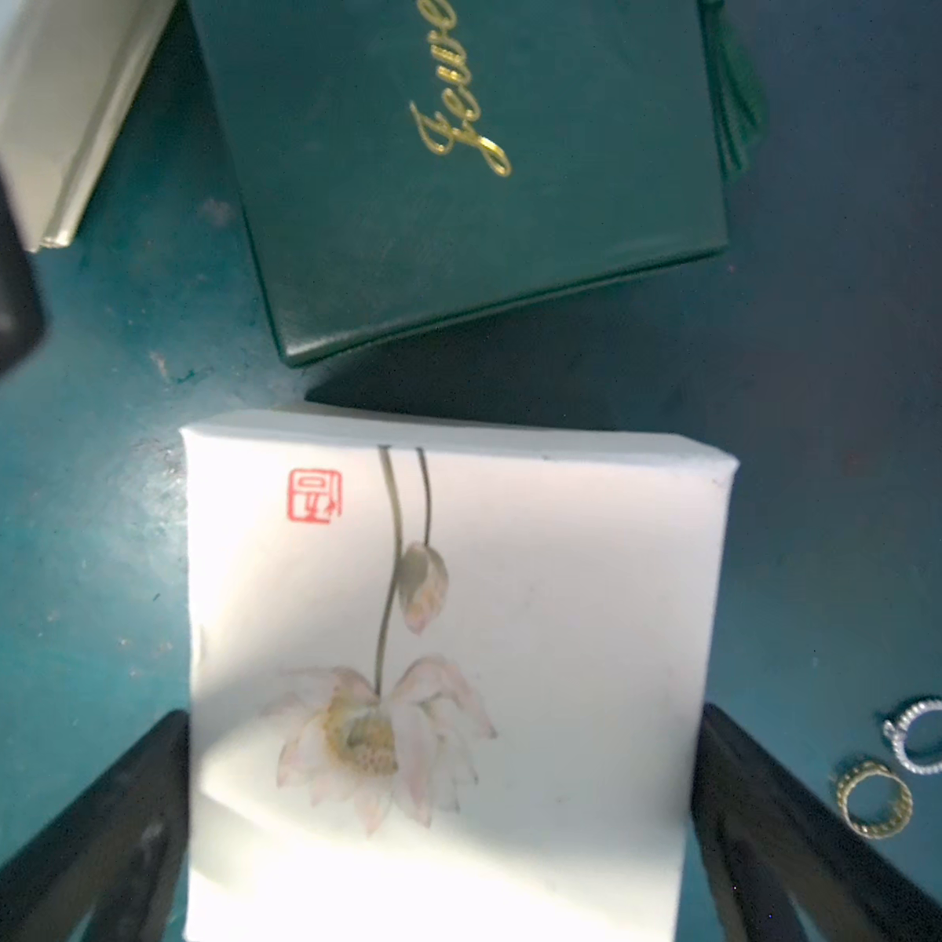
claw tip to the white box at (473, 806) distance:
1.0 cm.
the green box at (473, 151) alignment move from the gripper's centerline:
Right 0.3 cm and up 9.1 cm.
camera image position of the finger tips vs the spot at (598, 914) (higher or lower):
Higher.
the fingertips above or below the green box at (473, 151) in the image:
Below.
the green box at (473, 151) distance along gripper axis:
4.5 cm.
